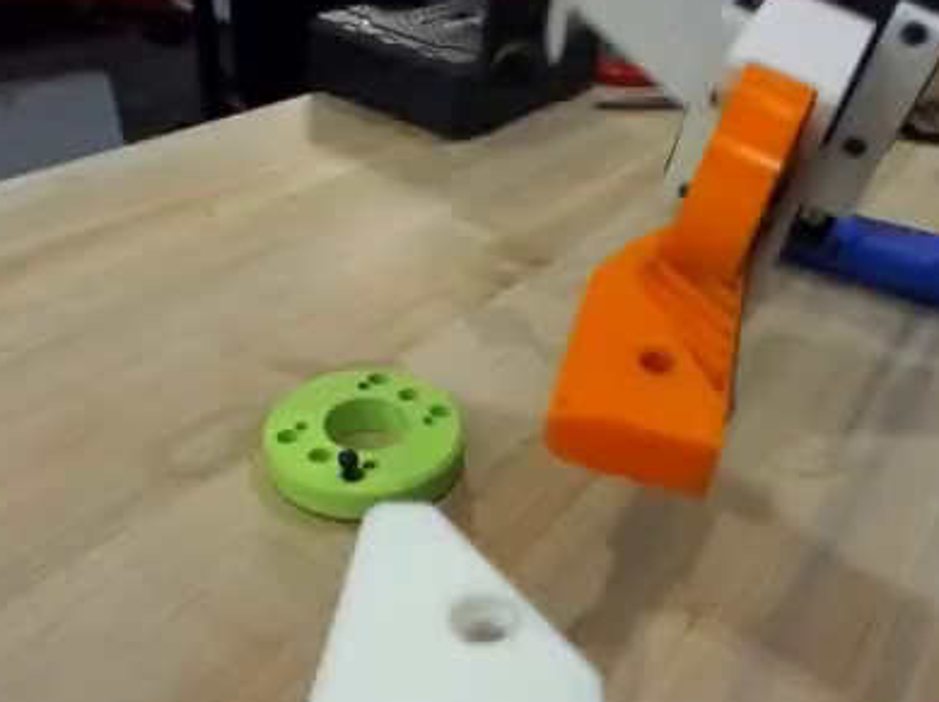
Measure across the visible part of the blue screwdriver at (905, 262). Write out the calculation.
Actual span: about 4.3 cm
Opposite edges: (898, 292), (914, 229)
Apparent span = sqrt((914 - 898)^2 + (292 - 229)^2) = 65 px
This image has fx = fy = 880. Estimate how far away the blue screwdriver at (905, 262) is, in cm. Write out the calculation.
Depth = focal length * actual span / apparent span = 880 * 4.3 / 65 = 58.2 cm
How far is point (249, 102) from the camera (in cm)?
263.9
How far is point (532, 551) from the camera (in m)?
0.380
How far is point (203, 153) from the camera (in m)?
0.642
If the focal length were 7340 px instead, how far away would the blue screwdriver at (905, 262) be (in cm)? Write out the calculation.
Depth = focal length * actual span / apparent span = 7340 * 4.3 / 65 = 485.6 cm
